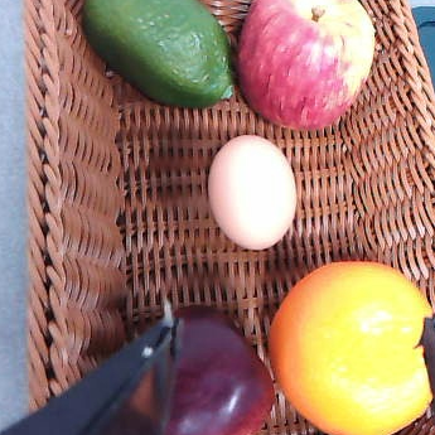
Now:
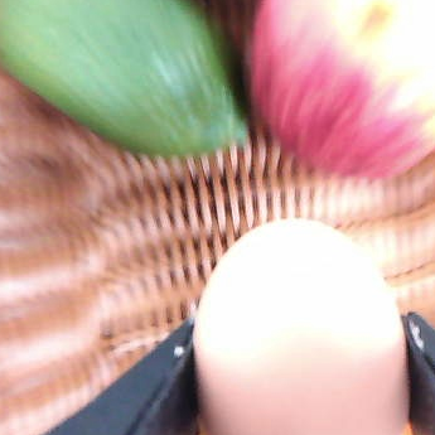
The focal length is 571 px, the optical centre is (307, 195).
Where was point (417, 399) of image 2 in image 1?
on the gripper
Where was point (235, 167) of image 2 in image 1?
[214, 130]
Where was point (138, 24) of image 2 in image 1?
[180, 9]
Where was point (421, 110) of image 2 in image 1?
[341, 65]
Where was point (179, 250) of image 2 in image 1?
[173, 177]
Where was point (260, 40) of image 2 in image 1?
[251, 23]
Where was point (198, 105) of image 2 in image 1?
[208, 62]
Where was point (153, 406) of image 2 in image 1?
on the gripper
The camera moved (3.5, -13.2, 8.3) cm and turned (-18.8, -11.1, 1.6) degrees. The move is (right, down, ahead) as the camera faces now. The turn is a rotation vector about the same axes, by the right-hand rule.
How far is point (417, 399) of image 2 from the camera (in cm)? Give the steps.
Same point in image 1: it moves with the camera, so can't triangulate
Depth by eye ≈ 10.5 cm
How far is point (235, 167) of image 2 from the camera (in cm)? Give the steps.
Same point in image 1: (214, 130)
Lens distortion: small
Without the rotation = (214, 130) rotated by (18.8, 11.1, -1.6) degrees = (318, -72)
Parallax in y = -72 − 167 = -239 px
Pixels from centre = -72 − 195 = -267 px
Depth = (focal length × move down − pixels from centre × move ahead) ÷ parallax = (571 × (-13.2) − (-267) × 8.3) ÷ (-239) = (-7537.2 − (-2216.1)) ÷ (-239) = -5321.1 ÷ (-239) = 22.3 cm
